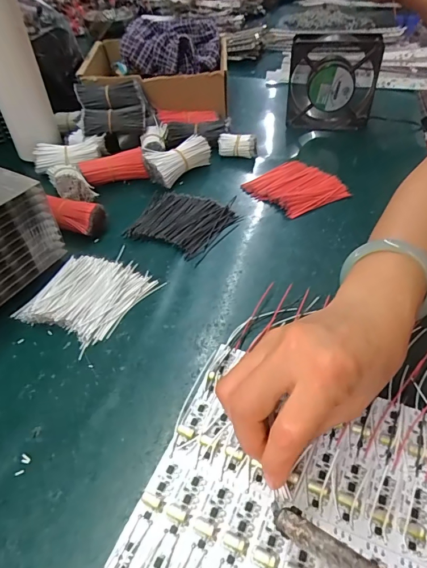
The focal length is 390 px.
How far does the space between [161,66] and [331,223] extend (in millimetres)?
405

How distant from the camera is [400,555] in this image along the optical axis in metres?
0.21

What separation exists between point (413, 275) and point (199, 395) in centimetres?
17.4

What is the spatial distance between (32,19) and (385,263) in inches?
23.17

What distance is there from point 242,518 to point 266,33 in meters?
0.92

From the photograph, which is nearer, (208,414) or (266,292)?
(208,414)

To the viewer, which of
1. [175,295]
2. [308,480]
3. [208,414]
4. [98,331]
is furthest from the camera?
[175,295]

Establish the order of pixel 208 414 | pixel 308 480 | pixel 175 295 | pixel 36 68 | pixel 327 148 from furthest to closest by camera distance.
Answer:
pixel 327 148
pixel 36 68
pixel 175 295
pixel 208 414
pixel 308 480

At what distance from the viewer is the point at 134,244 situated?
0.42 metres

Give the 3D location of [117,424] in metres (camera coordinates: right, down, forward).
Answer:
(-0.067, 0.099, 0.273)

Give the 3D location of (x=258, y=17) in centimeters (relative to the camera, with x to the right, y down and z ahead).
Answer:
(12.6, -75.3, 109.3)

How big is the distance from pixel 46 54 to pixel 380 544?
2.274ft

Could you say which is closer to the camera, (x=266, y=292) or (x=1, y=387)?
(x=1, y=387)

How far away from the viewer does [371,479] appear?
240 millimetres

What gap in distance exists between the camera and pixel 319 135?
1.938 ft

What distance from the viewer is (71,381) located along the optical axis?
30.1cm

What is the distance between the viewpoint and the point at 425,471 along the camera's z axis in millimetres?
241

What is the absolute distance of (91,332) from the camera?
1.084 feet

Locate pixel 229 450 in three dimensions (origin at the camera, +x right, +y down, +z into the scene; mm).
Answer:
(11, 108, 252)

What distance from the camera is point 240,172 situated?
0.52 metres

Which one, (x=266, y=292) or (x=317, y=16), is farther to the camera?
(x=317, y=16)

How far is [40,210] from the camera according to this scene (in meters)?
0.36

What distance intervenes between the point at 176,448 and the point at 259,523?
0.07 metres
